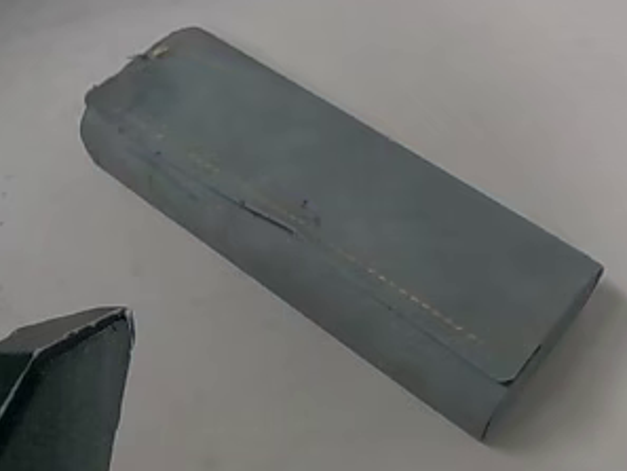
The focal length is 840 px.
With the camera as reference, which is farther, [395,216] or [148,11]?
[148,11]

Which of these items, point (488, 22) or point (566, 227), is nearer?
point (566, 227)

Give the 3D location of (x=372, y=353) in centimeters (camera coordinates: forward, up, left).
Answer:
(22.7, -3.2, -1.6)

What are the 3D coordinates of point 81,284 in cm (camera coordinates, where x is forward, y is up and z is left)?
(25.0, -1.5, 7.0)

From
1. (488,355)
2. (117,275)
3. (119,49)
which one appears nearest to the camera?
(488,355)

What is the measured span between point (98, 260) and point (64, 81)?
0.262 ft

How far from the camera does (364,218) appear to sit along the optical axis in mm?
231

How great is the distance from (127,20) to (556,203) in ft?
0.563

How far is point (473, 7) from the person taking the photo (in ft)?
1.030

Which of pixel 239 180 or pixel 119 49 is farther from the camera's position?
pixel 119 49

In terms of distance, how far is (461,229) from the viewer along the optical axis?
8.95 inches

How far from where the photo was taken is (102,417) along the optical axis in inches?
3.77

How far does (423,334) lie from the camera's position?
0.209 meters

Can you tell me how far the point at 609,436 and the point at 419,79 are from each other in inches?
5.39

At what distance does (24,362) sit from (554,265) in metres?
0.168

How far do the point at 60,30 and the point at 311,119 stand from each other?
11.9 cm

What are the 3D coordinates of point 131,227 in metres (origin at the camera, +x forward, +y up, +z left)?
(0.262, 0.003, 0.057)

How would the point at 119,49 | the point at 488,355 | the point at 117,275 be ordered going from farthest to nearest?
the point at 119,49, the point at 117,275, the point at 488,355

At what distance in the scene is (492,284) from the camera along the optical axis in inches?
8.54

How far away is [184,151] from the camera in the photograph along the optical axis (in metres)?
0.243

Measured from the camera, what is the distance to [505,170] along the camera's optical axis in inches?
10.49

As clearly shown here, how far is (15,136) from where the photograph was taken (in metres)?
0.284

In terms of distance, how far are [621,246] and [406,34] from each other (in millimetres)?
111
